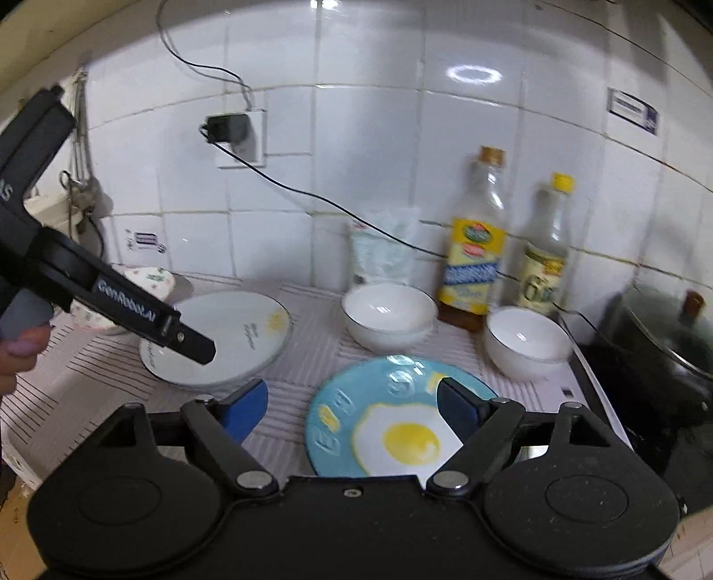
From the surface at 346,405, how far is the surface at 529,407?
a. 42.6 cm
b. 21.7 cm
b

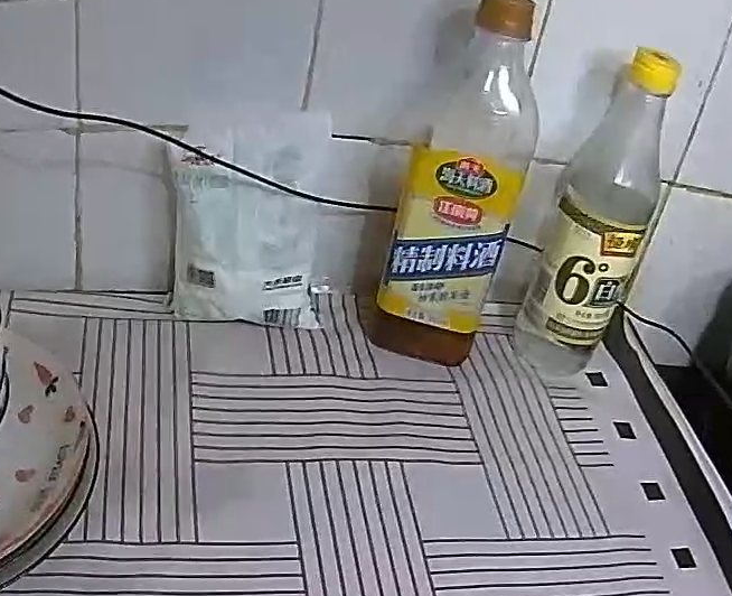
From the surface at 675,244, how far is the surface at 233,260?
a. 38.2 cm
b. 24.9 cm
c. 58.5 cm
a

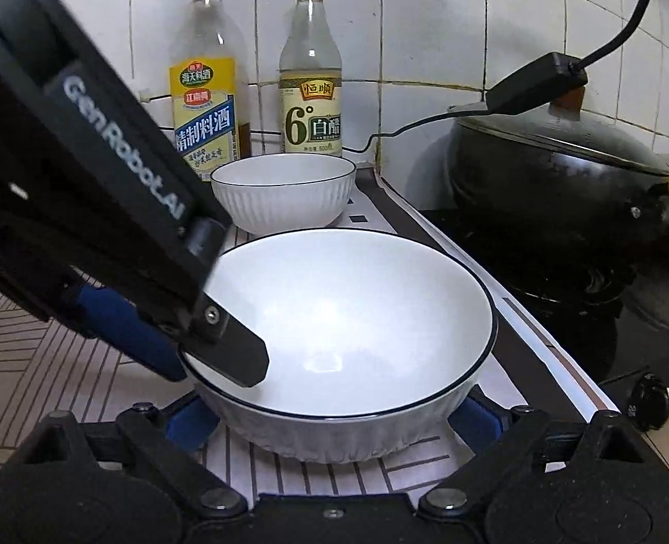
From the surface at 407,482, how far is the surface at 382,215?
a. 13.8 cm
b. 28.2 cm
b

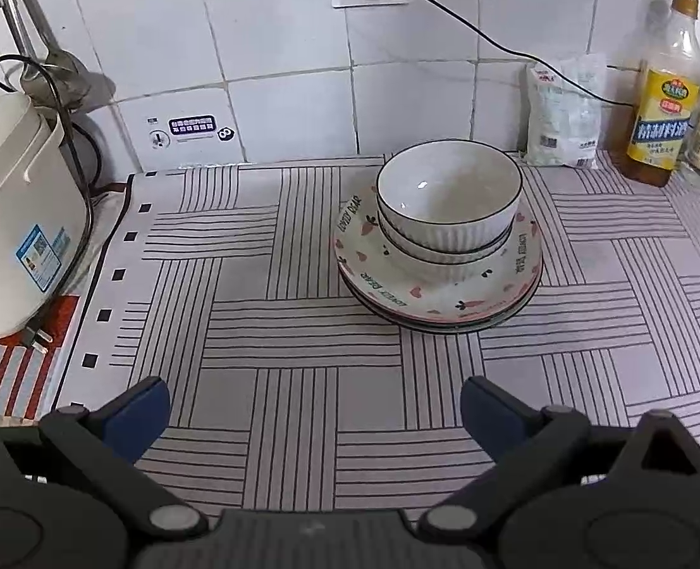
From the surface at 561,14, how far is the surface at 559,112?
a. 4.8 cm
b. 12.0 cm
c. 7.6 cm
b

